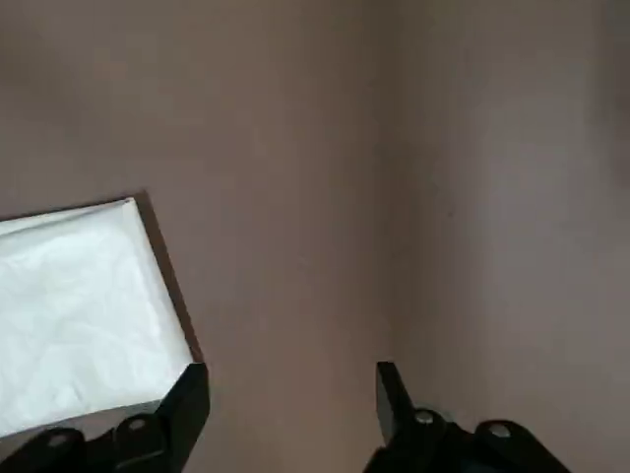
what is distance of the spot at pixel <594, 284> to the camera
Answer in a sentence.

The depth of the spot at pixel <594, 284> is 46.0 centimeters.

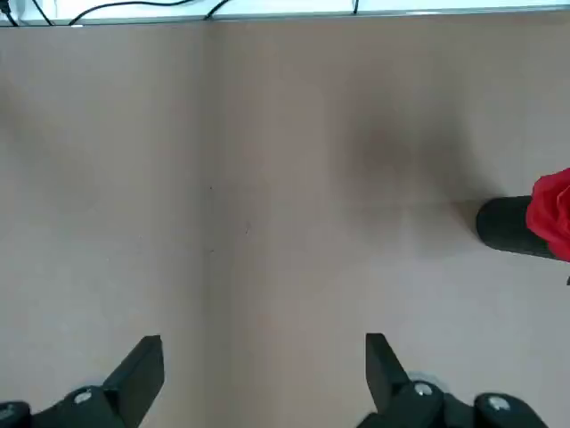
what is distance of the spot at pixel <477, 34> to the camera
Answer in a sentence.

The depth of the spot at pixel <477, 34> is 62.2 centimeters.

